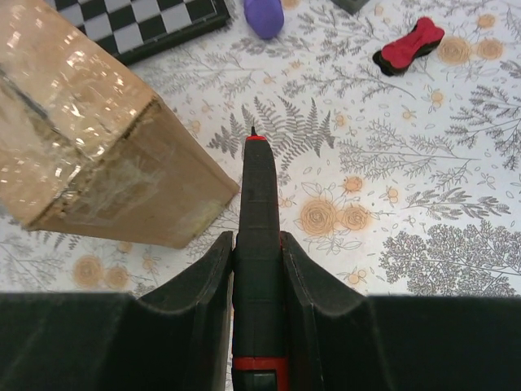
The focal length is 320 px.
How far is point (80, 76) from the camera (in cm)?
18.7
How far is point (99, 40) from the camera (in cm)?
43.7
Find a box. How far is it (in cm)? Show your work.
Location: (100, 162)
Edges: (19, 221), (135, 76)
Apparent size = √((135 − 19)² + (221 − 76)²) = 186 px
Physical size ≈ 10.2 cm
Depth = focal length × physical size / apparent size = 320 × 10.2 / 186 = 17.5 cm
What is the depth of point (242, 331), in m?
0.097
